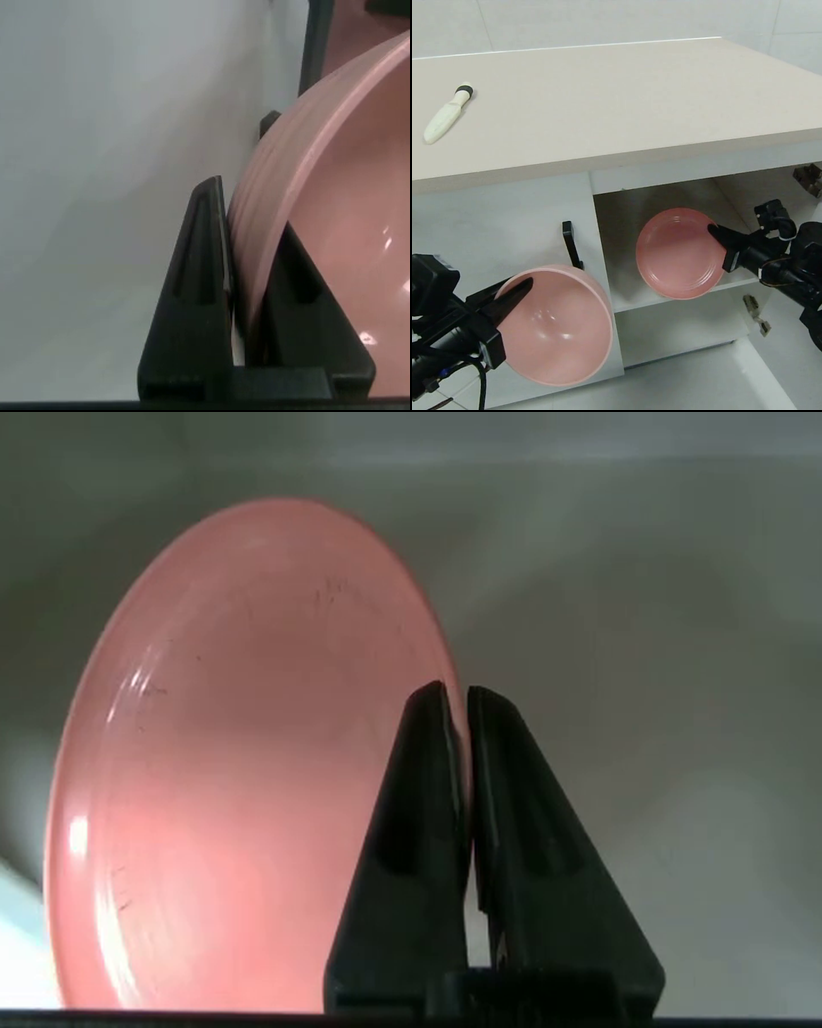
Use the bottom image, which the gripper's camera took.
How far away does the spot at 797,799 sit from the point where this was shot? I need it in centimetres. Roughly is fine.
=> around 24 cm
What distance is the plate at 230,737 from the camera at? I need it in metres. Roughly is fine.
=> around 0.18 m
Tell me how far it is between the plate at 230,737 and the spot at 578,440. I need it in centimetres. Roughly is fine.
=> around 44 cm
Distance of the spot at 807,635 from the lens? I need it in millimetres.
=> around 313 mm
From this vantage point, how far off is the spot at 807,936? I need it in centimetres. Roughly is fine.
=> around 20 cm
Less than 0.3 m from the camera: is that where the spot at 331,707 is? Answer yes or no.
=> yes
